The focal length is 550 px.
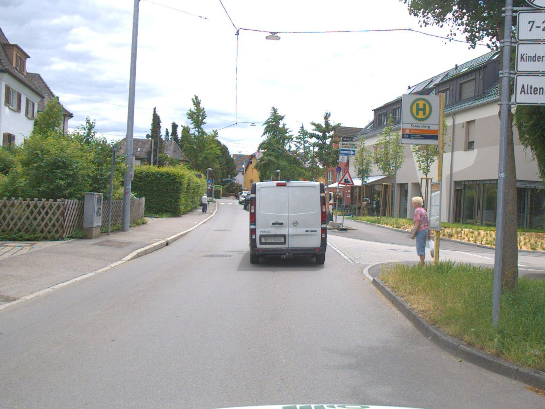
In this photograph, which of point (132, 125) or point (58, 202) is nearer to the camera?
point (58, 202)

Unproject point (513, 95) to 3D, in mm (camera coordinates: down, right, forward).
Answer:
(-1135, 2645, 5914)

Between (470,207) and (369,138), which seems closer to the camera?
(470,207)

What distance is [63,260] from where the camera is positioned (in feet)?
41.6

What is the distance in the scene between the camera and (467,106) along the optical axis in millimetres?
33834

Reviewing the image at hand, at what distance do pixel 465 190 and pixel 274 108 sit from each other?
152 ft

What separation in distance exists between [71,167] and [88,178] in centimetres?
85

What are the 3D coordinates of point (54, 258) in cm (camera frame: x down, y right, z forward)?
(118, -498, 1284)

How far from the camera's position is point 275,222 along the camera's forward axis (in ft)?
40.9

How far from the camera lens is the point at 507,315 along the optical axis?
239 inches

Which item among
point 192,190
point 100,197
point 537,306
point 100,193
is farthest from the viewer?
point 192,190

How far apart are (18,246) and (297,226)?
7445 millimetres

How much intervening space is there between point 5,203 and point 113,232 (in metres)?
4.96

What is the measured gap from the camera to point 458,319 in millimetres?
6270

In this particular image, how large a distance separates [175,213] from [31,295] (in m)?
24.5

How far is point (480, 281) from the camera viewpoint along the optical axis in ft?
25.9

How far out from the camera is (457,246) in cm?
2404

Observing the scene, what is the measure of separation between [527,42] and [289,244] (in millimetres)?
7443

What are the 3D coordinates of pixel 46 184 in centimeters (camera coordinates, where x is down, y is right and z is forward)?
(-57, -682, 1691)

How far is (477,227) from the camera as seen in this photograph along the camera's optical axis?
26752mm

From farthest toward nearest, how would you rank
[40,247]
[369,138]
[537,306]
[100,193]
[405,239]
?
1. [369,138]
2. [405,239]
3. [100,193]
4. [40,247]
5. [537,306]

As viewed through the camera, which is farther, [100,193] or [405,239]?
[405,239]

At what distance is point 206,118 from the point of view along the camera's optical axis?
250 ft
